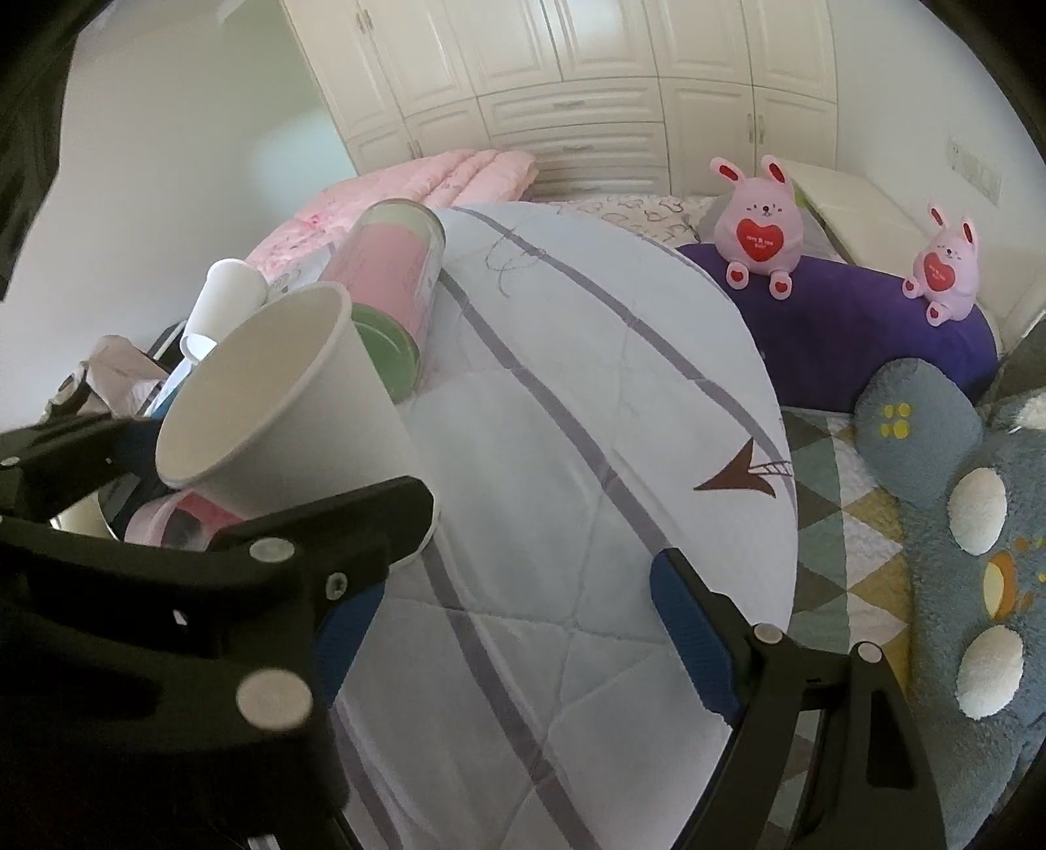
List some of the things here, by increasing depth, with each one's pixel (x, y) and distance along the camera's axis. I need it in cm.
white paper cup: [292, 408], 7.3 cm
white paper cup: [233, 290], 27.3 cm
pink bunny toy: [759, 231], 33.8 cm
pink quilt: [446, 180], 104.4 cm
white cabinet: [461, 125], 140.2 cm
white cabinet: [369, 152], 157.6 cm

